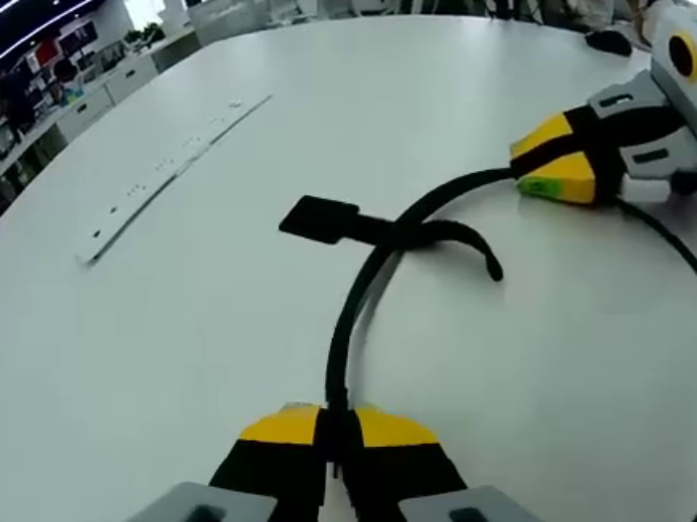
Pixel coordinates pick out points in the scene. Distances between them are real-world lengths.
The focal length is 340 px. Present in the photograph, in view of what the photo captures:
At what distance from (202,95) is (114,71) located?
1.954 metres

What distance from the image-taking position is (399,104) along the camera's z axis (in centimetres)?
30.0

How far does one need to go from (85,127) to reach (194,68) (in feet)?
4.811

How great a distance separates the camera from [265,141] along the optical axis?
11.90 inches

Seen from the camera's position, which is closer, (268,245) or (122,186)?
(268,245)

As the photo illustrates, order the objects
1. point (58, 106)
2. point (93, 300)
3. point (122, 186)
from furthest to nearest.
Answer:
point (58, 106) > point (122, 186) > point (93, 300)

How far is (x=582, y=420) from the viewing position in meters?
0.108

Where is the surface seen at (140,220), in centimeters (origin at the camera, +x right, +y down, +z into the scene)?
(-19.0, -3.6, 26.6)

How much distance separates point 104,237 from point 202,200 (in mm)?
109

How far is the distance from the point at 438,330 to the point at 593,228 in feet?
0.399

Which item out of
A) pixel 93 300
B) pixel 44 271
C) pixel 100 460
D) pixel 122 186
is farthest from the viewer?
pixel 122 186

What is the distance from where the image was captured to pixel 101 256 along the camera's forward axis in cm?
24.6

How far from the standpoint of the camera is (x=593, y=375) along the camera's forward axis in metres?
0.119

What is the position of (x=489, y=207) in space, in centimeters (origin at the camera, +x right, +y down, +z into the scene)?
(8.8, -3.2, 19.5)

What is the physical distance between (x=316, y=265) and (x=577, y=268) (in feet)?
0.490

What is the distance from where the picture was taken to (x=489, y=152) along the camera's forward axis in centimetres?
22.9

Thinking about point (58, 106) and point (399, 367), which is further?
point (58, 106)

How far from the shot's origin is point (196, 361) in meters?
0.166

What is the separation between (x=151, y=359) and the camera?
17.0 cm

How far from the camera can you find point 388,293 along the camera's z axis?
17.2 cm

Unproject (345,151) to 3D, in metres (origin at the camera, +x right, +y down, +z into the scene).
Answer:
(-0.002, -0.088, 0.263)

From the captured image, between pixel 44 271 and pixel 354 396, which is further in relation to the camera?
pixel 44 271

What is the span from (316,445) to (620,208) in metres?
0.228
